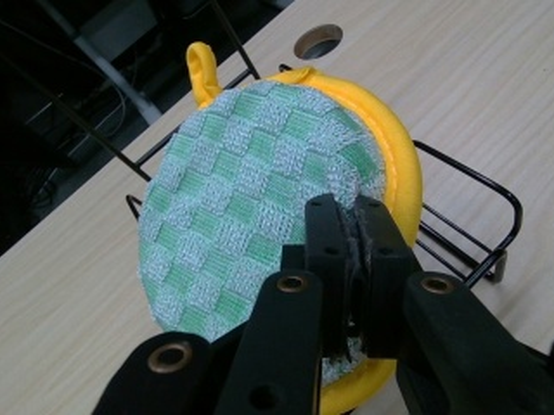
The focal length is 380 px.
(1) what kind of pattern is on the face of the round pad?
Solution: a woven checkered pattern
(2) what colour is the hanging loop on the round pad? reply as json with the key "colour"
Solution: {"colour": "yellow"}
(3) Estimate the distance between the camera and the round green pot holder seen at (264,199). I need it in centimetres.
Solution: 12.7cm
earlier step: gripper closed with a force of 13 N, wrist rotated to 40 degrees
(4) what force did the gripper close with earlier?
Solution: 13 N
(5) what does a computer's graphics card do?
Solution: it handles the work of drawing images and video for the screen.
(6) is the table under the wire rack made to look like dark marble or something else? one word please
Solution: wood
